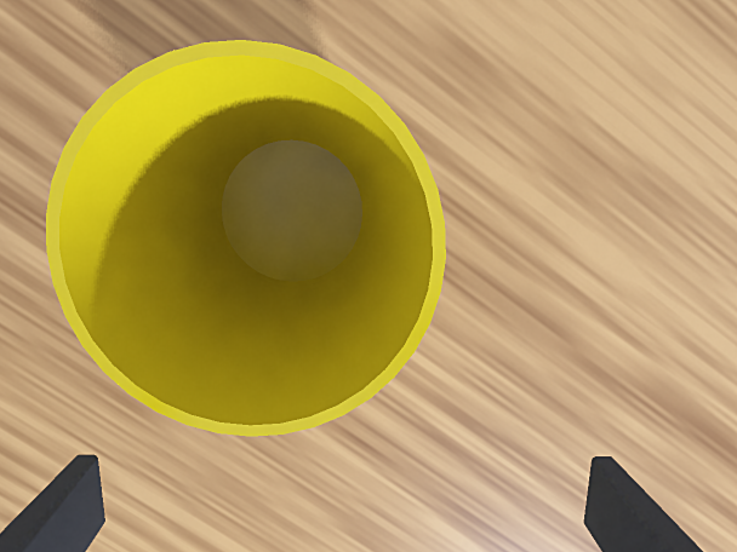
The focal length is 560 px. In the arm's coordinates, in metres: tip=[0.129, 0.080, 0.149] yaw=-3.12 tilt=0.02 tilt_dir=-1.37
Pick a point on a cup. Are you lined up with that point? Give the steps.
Cup: at (245, 237)
Going straight down, the gripper lands at: (347, 325)
Offset right in the picture ≈ -0.042 m
Offset up in the picture ≈ 0.039 m
Picture right, in the arm's axes = (cos(yaw), sin(yaw)) = (cos(-3.12), sin(-3.12)) = (-1.000, -0.022)
Picture up, in the arm's axes = (-sin(yaw), cos(yaw)) = (0.022, -1.000)
Move = offset right * picture right + offset up * picture up = -0.042 * (-1.000, -0.022) + 0.039 * (0.022, -1.000) = (0.043, -0.038) m
Goal = tip + move = (0.129, 0.080) + (0.043, -0.038) = (0.172, 0.042) m
Length of the move = sqrt(0.043^2 + (-0.038)^2) = 0.057 m
Lined up (within 0.02 m)? 0.057 >= 0.02, so no
